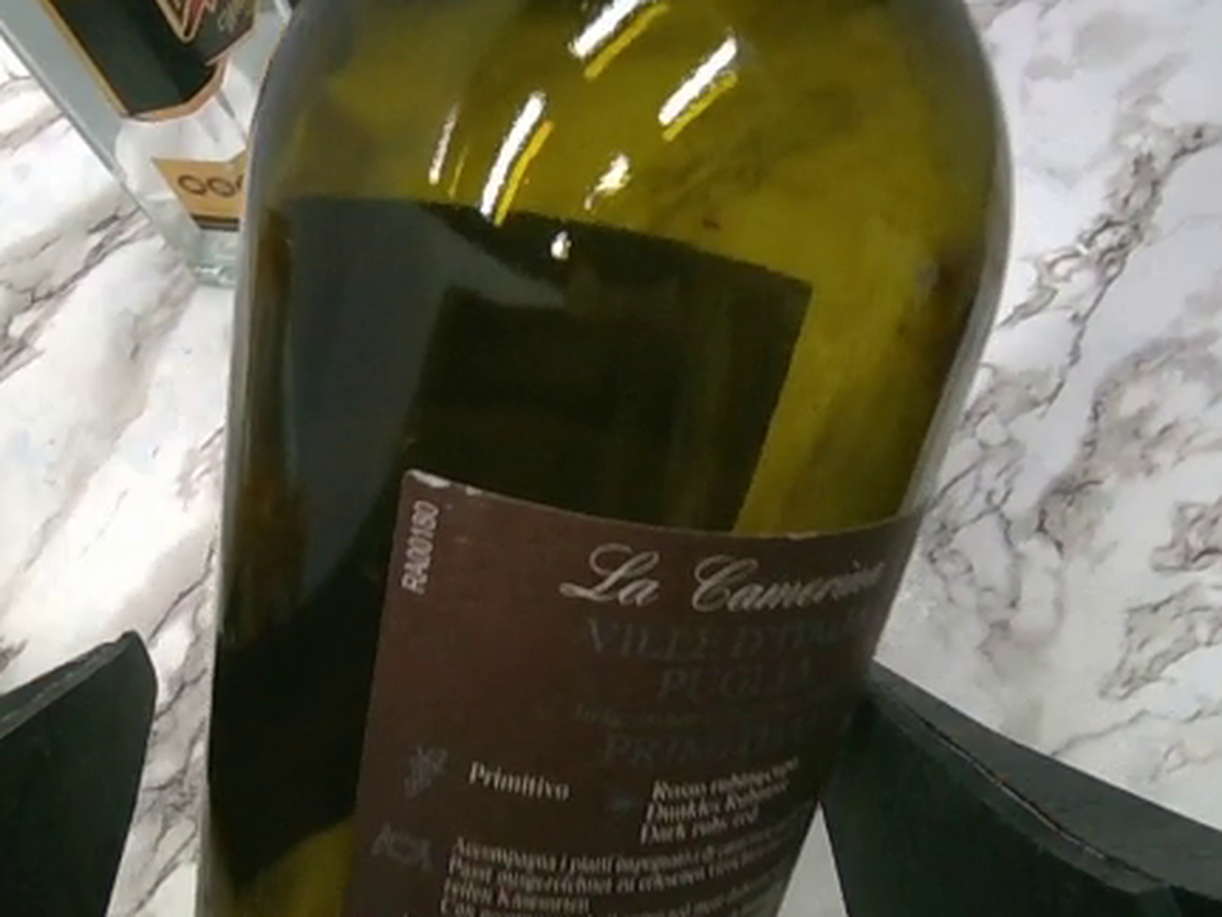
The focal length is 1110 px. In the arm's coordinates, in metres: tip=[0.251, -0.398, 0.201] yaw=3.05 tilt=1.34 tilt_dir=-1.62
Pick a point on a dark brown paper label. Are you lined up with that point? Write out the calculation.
Dark brown paper label: pixel (609, 714)
Going straight down, the gripper lands at: (476, 672)
Offset right in the image ~ 0.023 m
Offset up in the image ~ -0.020 m
Image right, in the arm's axes = (cos(yaw), sin(yaw)) = (cos(3.05), sin(3.05)) = (-0.996, 0.091)
Image up, in the arm's axes = (-sin(yaw), cos(yaw)) = (-0.091, -0.996)
Move = offset right * image right + offset up * image up = 0.023 * (-0.996, 0.091) + (-0.020) * (-0.091, -0.996) = (-0.021, 0.022) m
New position = tip + move = (0.251, -0.398) + (-0.021, 0.022) = (0.230, -0.376) m
Length of the move = sqrt((-0.021)**2 + 0.022**2) = 0.030 m
Lined up (within 0.02 m)? 0.030 >= 0.02, so no
